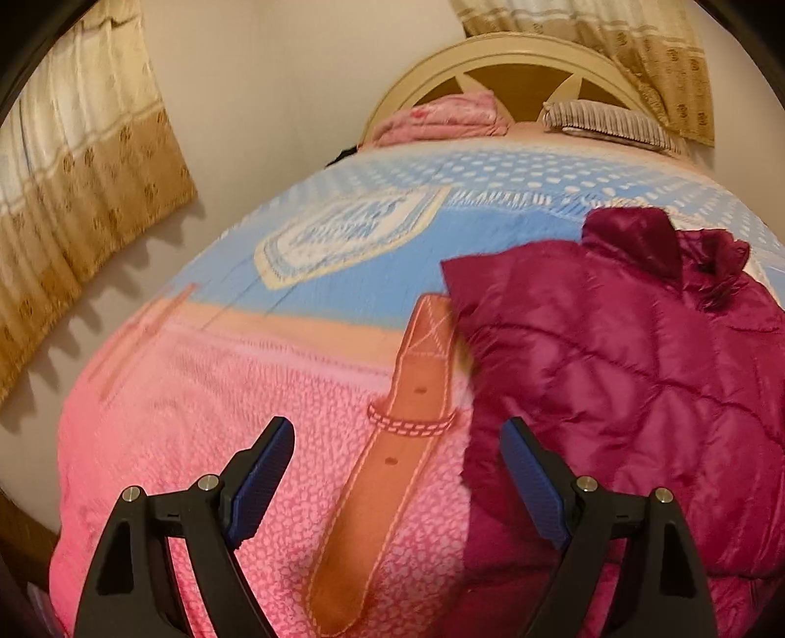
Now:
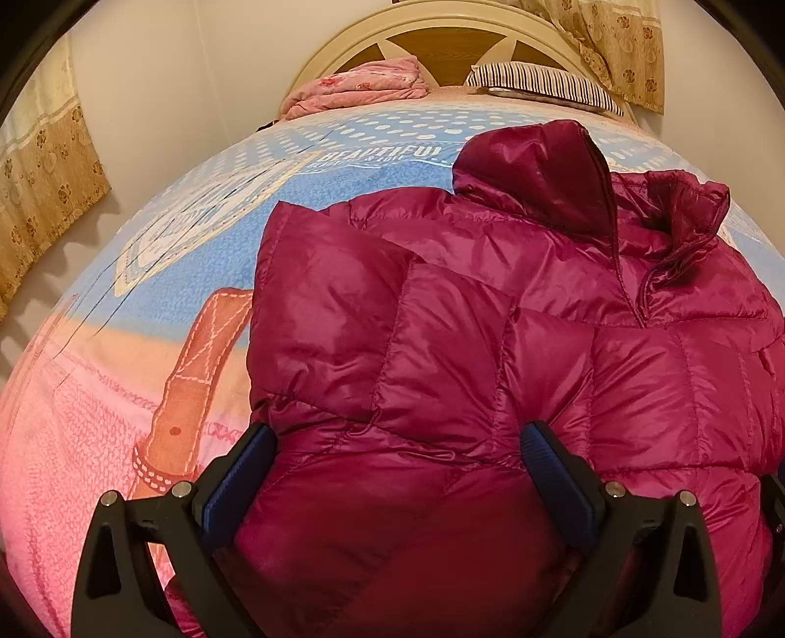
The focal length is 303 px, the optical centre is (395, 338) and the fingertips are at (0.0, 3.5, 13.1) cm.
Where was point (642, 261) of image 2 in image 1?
[697, 294]
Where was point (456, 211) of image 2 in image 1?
[594, 261]
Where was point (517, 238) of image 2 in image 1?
[630, 280]
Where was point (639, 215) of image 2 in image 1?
[696, 262]
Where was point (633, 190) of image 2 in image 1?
[692, 244]
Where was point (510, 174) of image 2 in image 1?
[622, 238]
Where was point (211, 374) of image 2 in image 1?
[446, 350]
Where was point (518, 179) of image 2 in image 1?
[627, 241]
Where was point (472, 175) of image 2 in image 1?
[596, 235]
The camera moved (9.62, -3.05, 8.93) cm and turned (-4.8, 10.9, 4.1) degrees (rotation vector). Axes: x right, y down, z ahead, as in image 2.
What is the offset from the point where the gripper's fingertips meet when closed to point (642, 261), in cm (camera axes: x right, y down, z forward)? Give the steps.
Same point in image 1: (697, 294)
Lens distortion: too large to triangulate
Depth ≈ 13.8 cm
Right of the camera ≈ 15.5 cm
Down from the camera ≈ -4.8 cm
Offset = (right, down, depth) − fingertips = (15.5, -4.8, 13.8) − (0.0, 3.5, 13.1) = (15.5, -8.3, 0.7) cm
Between the fingers? no
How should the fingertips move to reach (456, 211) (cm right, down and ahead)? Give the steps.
Same point in image 1: (594, 261)
Lens distortion: too large to triangulate
Depth ≈ 16.0 cm
Right of the camera ≈ 3.5 cm
Down from the camera ≈ -7.2 cm
Offset = (right, down, depth) − fingertips = (3.5, -7.2, 16.0) − (0.0, 3.5, 13.1) = (3.5, -10.7, 2.9) cm
Between the fingers? no
